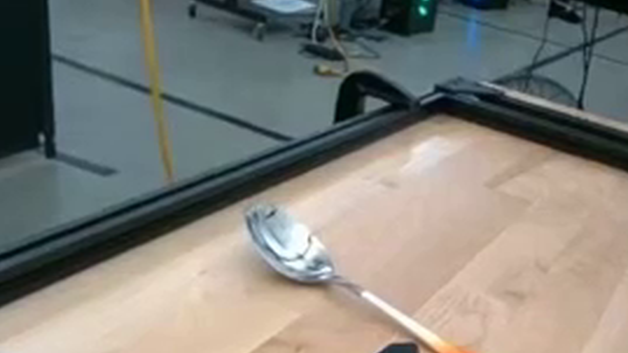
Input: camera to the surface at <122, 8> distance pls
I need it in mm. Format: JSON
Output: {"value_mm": 4131}
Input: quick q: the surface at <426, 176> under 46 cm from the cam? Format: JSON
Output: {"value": false}
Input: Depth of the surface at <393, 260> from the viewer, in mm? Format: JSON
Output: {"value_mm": 481}
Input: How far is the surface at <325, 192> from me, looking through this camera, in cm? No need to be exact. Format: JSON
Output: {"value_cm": 56}
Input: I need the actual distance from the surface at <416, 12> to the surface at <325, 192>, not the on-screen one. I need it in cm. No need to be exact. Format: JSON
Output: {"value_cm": 387}
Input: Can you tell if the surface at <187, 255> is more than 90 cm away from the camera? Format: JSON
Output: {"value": false}
